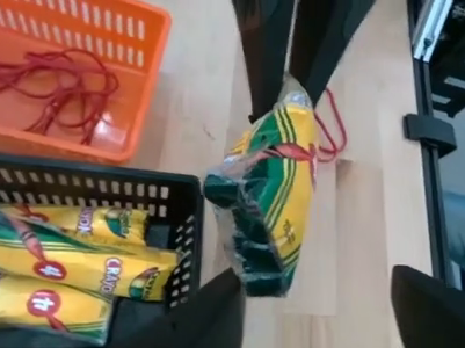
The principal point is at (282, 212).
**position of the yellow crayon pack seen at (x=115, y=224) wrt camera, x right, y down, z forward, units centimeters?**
-9.8, 0.7, 22.0

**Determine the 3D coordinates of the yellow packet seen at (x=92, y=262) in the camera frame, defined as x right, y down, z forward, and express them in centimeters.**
-9.9, 2.6, 19.4

